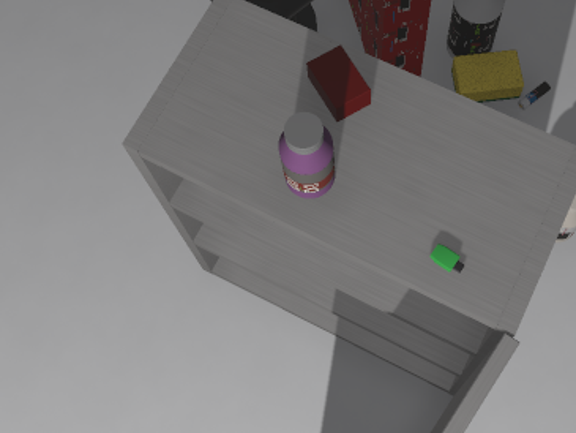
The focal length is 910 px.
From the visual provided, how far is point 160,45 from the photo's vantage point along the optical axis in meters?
1.328

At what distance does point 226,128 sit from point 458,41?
54.7cm

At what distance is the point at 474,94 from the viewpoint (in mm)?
1233

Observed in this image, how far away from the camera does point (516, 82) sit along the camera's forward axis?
122.5cm

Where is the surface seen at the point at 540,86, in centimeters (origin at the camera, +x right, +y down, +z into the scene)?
(35.4, -18.1, 125.0)

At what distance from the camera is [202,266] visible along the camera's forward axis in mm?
1199

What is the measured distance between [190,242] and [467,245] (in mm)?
424

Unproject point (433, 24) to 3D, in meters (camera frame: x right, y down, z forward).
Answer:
(0.212, -0.280, 1.306)

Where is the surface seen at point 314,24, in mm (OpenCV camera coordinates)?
(38, -273, 1282)

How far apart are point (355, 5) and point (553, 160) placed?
0.572 metres

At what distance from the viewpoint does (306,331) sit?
46.73 inches

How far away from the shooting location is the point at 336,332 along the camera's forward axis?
1168 mm

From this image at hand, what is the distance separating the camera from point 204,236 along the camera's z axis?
106.9cm

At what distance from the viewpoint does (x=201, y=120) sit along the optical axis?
31.58 inches

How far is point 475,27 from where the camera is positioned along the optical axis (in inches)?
46.36
